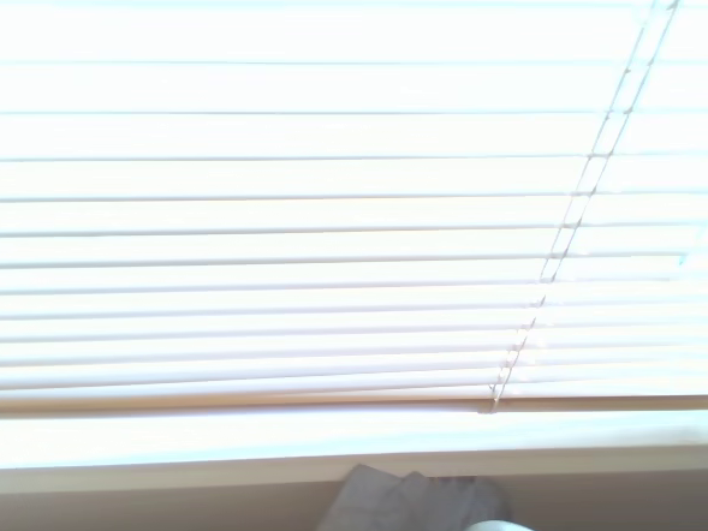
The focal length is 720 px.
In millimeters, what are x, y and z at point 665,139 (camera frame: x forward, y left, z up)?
(462, -200, 81)

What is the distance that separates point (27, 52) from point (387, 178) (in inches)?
8.74

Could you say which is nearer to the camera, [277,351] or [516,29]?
[516,29]

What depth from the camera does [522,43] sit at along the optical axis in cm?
41.1

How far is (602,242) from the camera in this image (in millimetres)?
522

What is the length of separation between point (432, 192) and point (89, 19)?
0.753 ft

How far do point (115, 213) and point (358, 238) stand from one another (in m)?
0.164

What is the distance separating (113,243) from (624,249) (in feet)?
1.198

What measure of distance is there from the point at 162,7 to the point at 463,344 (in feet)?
1.095

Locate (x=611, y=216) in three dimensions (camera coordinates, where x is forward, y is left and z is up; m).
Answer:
(0.507, -0.182, 0.034)

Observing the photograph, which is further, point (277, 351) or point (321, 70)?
point (277, 351)

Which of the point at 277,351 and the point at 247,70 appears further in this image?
the point at 277,351

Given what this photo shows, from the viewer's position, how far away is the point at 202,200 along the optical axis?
47.9 centimetres

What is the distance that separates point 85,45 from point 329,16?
13.5 centimetres

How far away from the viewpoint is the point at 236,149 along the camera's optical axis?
1.490 ft

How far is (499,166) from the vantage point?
0.472 m

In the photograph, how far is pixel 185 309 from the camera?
54.3cm

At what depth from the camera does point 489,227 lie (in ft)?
1.657

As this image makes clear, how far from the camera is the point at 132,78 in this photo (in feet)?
1.372

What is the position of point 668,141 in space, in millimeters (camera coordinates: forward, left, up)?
(463, -203, 80)

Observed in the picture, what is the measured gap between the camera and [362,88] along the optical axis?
42.6cm
